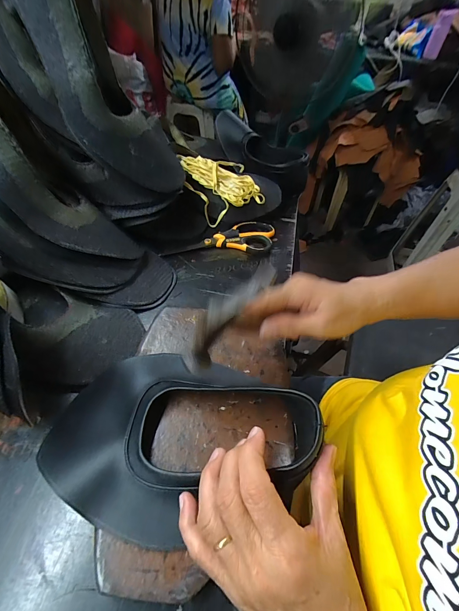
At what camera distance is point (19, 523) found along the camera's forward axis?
0.244 m

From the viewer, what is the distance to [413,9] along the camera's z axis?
4.749ft

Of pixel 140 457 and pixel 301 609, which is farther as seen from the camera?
pixel 140 457

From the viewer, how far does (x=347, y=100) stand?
4.457ft

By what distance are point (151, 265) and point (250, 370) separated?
9.03 inches

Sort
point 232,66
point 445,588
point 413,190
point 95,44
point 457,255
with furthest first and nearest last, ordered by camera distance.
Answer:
point 413,190
point 232,66
point 95,44
point 457,255
point 445,588

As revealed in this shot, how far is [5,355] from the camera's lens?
22.5 cm

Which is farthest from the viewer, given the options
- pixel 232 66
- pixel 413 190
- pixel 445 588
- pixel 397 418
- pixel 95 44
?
pixel 413 190

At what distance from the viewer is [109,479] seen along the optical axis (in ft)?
0.786

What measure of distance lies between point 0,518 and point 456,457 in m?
0.353

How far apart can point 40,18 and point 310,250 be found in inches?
59.48

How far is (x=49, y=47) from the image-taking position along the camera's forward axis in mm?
320

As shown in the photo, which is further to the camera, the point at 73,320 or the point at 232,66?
the point at 232,66

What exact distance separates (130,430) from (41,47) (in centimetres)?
41.2

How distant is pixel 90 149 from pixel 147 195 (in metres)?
0.084

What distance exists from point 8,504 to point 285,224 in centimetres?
53.1

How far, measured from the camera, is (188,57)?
1440 millimetres

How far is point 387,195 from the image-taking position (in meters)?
1.427

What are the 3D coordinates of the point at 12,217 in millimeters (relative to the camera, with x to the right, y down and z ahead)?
(-239, -97, 325)

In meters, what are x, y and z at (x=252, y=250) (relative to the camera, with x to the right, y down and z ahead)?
(0.039, -0.093, 0.488)

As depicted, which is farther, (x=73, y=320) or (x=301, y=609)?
(x=73, y=320)

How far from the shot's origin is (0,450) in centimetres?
28.0

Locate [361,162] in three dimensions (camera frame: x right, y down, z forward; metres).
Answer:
(0.596, -0.647, 1.314)
